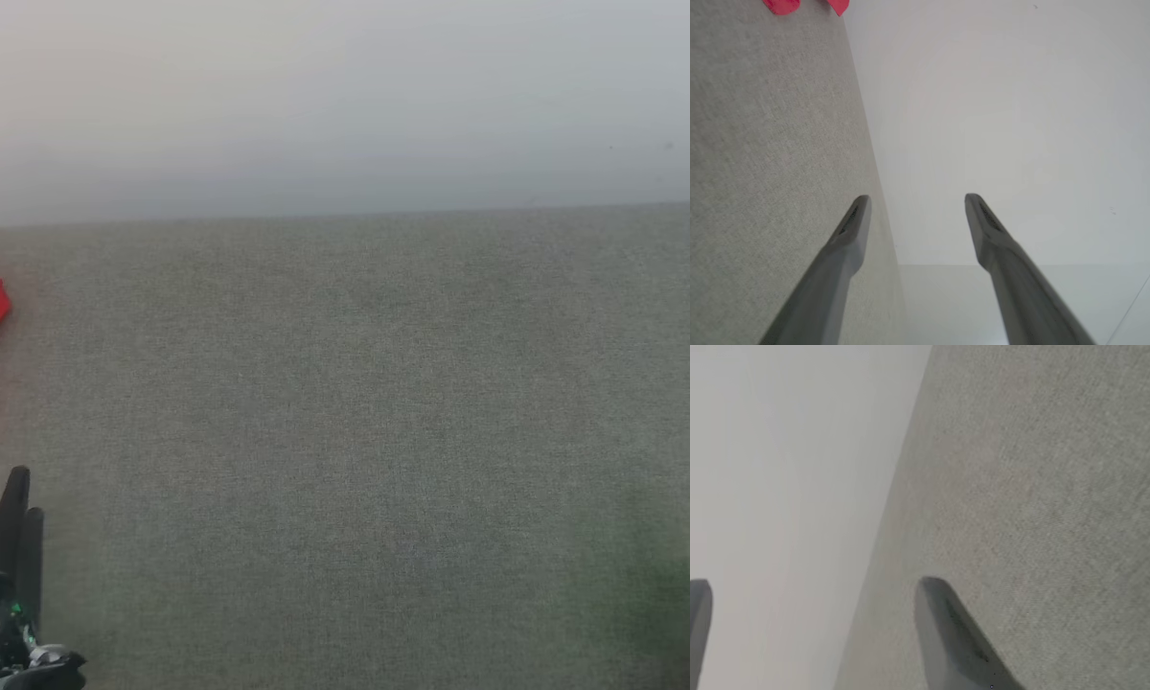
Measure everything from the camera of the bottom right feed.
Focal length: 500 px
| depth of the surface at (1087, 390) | 20.6 cm. |
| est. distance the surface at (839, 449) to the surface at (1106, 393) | 45.2 cm. |
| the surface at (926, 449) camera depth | 36.0 cm. |
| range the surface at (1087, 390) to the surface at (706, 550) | 56.0 cm. |
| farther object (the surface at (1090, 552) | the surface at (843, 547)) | The surface at (843, 547). |
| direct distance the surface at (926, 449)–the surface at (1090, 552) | 18.2 cm. |
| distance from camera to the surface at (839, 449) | 61.7 cm. |
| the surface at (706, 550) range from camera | 63.7 cm. |
